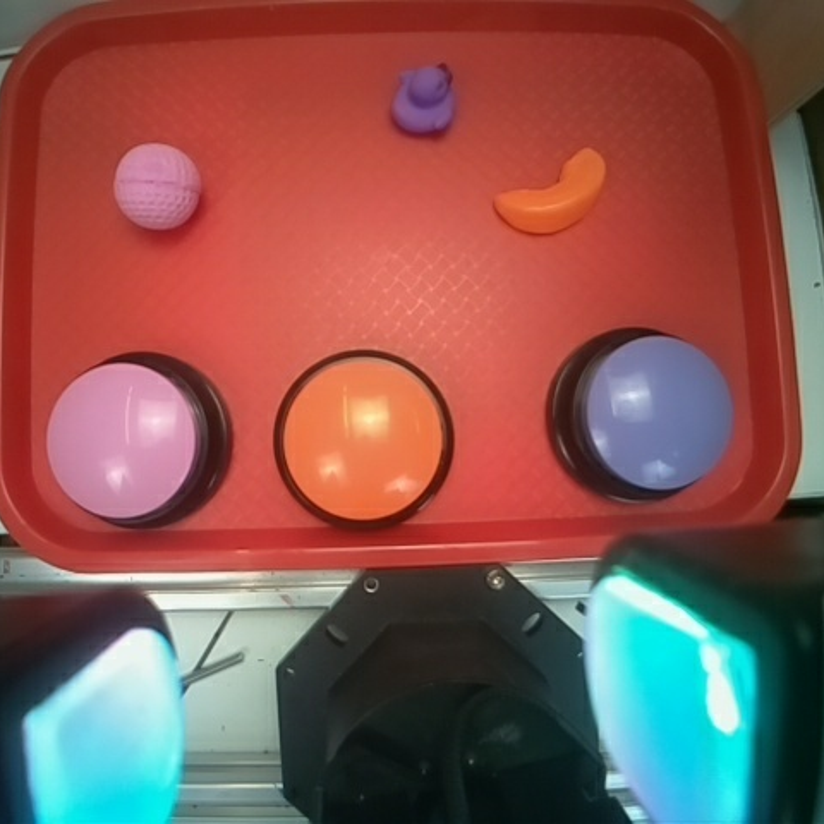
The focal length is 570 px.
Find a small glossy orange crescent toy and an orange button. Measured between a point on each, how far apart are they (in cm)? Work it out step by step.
Small glossy orange crescent toy: pixel (551, 194), depth ≈ 29.5 cm
Orange button: pixel (364, 438), depth ≈ 25.6 cm
Offset in the image plane ≈ 16.0 cm
Depth offset = 29.5 − 25.6 = 3.9 cm
Straight-line distance = √(offset in the image plane² + depth offset²) = √(16.0² + 3.9²) = 16.5 cm
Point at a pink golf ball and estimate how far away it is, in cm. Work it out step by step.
Pixel: (158, 187)
Edge pixels: (114, 187), (201, 187)
Size in pixels = 201 − 114 = 87 px
True size ≈ 4.2 cm
Distance from the camera = focal length × true size ÷ size in pixels = 570 × 4.2 ÷ 87 = 27.5 cm
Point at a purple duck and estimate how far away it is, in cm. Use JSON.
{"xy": [421, 100], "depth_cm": 29.2}
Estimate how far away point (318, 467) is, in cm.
25.7
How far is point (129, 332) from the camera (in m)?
0.299
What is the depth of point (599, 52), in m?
0.310
